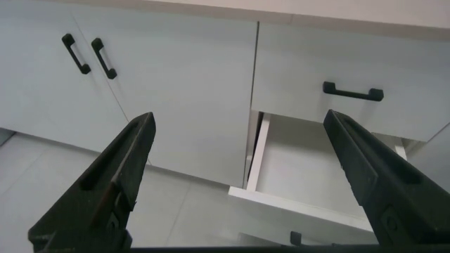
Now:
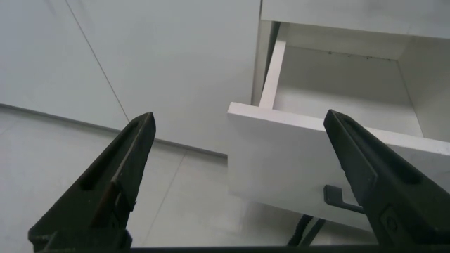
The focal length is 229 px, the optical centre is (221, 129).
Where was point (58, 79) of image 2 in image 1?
[90, 126]
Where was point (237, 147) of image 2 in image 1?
[234, 208]
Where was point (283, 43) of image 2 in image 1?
[267, 123]
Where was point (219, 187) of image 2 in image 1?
[220, 211]
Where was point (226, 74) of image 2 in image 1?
[226, 137]
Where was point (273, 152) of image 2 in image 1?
[256, 213]
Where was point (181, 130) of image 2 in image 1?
[189, 166]
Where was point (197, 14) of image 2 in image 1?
[206, 103]
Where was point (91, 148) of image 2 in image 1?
hidden
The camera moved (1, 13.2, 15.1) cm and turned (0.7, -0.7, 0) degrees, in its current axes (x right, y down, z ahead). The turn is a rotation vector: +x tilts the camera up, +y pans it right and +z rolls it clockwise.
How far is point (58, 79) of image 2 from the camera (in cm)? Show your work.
Match in image 1: (90, 126)
Lens distortion: small
Without the rotation = (90, 126) rotated by (-0.7, 0.7, 0) degrees = (94, 129)
Parallax in y = 129 - 79 = 50 px
Pixels from centre = 129 - 129 = 0 px
Depth = (focal length × move down - pixels from centre × move ahead) / parallax = (229 × 13.2 - 0 × 15.1) / 50 = (3022.8 - 0) / 50 = 3022.8 / 50 = 60.5 cm
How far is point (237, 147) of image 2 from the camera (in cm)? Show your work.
Match in image 1: (234, 208)
Lens distortion: small
Without the rotation = (234, 208) rotated by (-0.7, 0.7, 0) degrees = (237, 211)
Parallax in y = 211 - 147 = 64 px
Pixels from centre = 211 - 129 = 82 px
Depth = (focal length × move down - pixels from centre × move ahead) / parallax = (229 × 13.2 - 82 × 15.1) / 64 = (3022.8 - 1238.2) / 64 = 1784.6 / 64 = 27.9 cm
